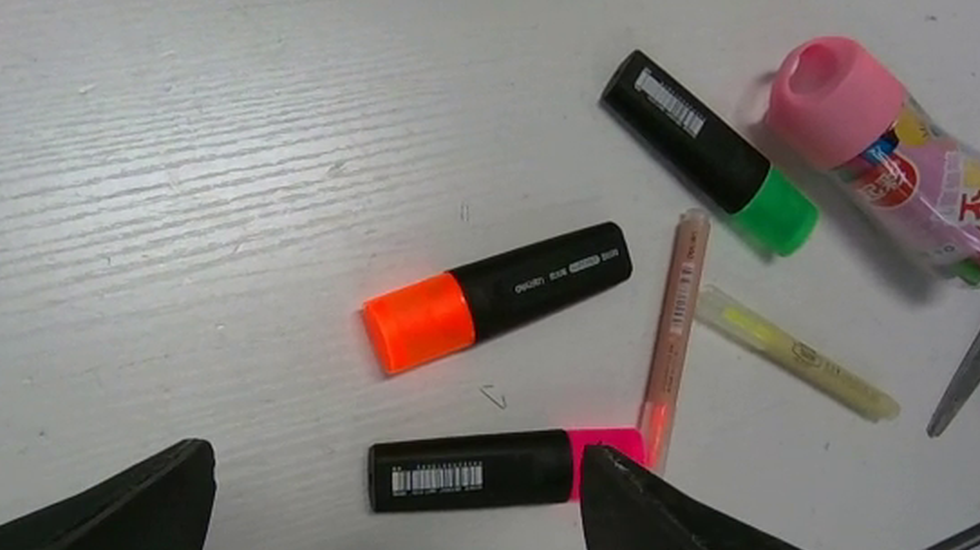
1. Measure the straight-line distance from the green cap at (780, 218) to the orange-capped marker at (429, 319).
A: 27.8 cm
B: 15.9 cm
B
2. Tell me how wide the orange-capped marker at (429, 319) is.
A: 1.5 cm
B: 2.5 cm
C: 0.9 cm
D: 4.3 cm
B
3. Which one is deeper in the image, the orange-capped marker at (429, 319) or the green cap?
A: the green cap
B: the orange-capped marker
A
